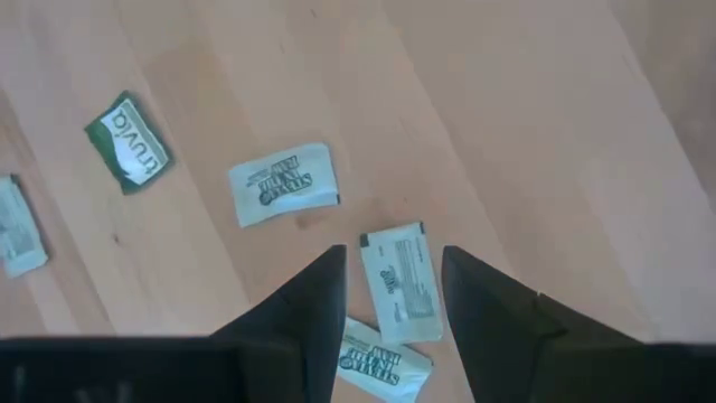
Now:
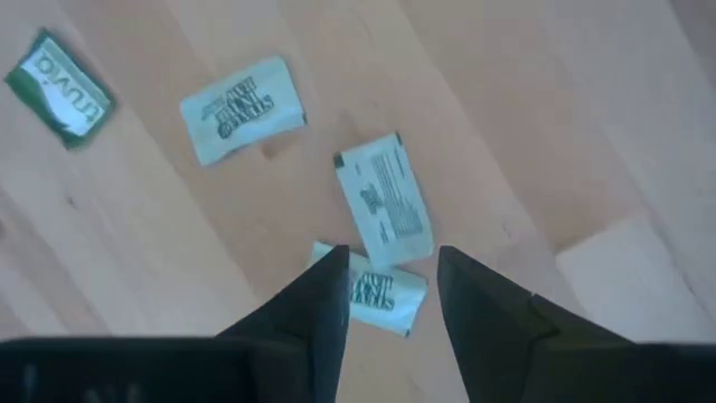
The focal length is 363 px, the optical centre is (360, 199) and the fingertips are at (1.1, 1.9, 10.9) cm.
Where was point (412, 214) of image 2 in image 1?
[425, 298]
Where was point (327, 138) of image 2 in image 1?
[356, 219]
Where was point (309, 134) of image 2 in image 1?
[340, 213]
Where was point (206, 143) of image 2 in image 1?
[247, 207]
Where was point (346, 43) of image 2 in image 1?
[384, 138]
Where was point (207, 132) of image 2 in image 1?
[249, 198]
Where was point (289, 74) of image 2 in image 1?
[330, 158]
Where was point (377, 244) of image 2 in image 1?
[390, 321]
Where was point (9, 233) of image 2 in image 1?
[58, 257]
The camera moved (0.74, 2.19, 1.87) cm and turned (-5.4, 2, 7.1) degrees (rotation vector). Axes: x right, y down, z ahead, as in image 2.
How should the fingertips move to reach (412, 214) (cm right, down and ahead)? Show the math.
Same point in image 1: (425, 298)
Lens distortion: small
Without the rotation = (425, 298) rotated by (5.4, -2, -7.1) degrees = (420, 254)
Disparity in y = 254 − 214 = 40 px
Pixels from centre = 254 − 199 = 55 px
Depth = (focal length × move down − pixels from centre × move ahead) / disparity = (363 × 2.19 − 55 × 1.87) / 40 = (794.97 − 102.85) / 40 = 692.12 / 40 = 17.3 cm
Right of the camera = (x − centre x) × depth / focal length = (412 − 360) × 17.3 / 363 = 2.5 cm
Down from the camera = (y − centre y) × depth / focal length = (214 − 199) × 17.3 / 363 = 0.7 cm
From the fingertips = (right, down, depth) − fingertips = (2.5, 0.7, 17.3) − (1.1, 1.9, 10.9) = (1.4, -1.2, 6.4) cm
Between the fingers? no
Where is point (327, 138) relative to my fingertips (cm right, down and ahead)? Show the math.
Same point in image 1: (356, 219)
Lens distortion: small
Without the rotation = (356, 219) rotated by (5.4, -2, -7.1) degrees = (344, 186)
Disparity in y = 186 − 138 = 48 px
Pixels from centre = 186 − 199 = -13 px
Depth = (focal length × move down − pixels from centre × move ahead) / disparity = (363 × 2.19 − (-13) × 1.87) / 48 = (794.97 − (-24.31)) / 48 = 819.28 / 48 = 17.1 cm
Right of the camera = (x − centre x) × depth / focal length = (327 − 360) × 17.1 / 363 = -1.6 cm
Down from the camera = (y − centre y) × depth / focal length = (138 − 199) × 17.1 / 363 = -2.9 cm
From the fingertips = (right, down, depth) − fingertips = (-1.6, -2.9, 17.1) − (1.1, 1.9, 10.9) = (-2.7, -4.8, 6.2) cm
Between the fingers? no
